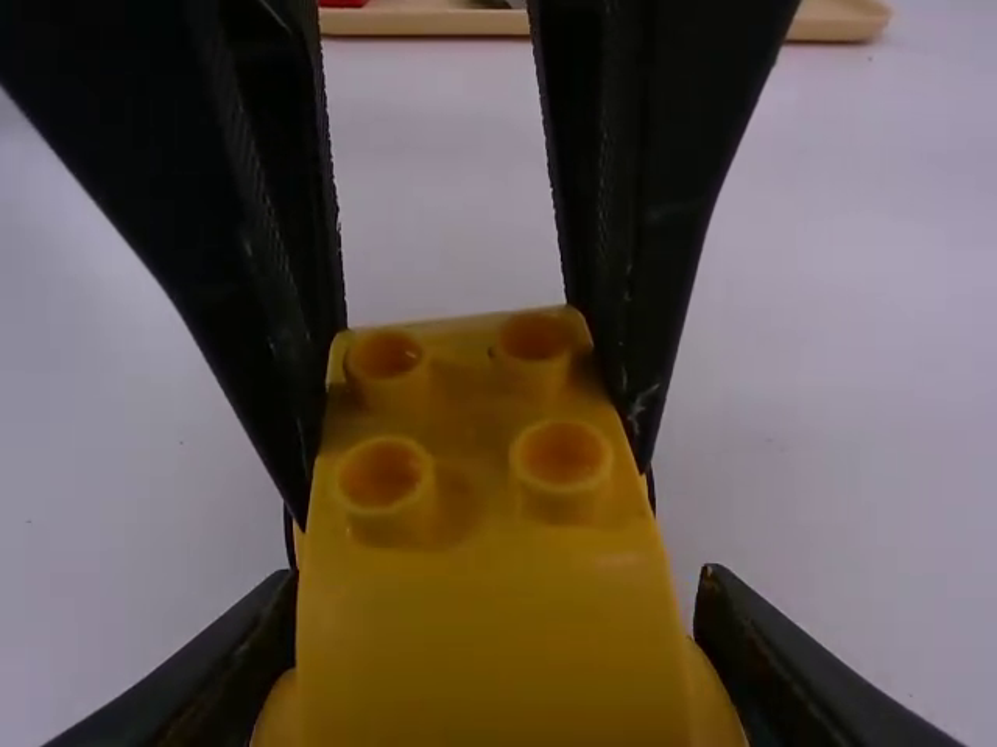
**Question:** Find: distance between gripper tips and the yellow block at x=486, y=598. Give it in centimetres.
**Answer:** 4.3

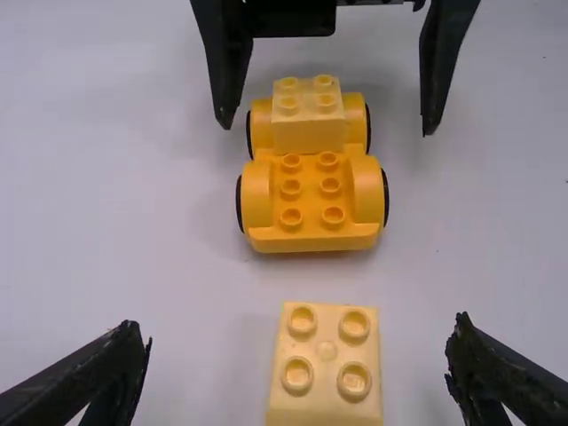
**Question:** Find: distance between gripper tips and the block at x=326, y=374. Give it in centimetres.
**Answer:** 1.7

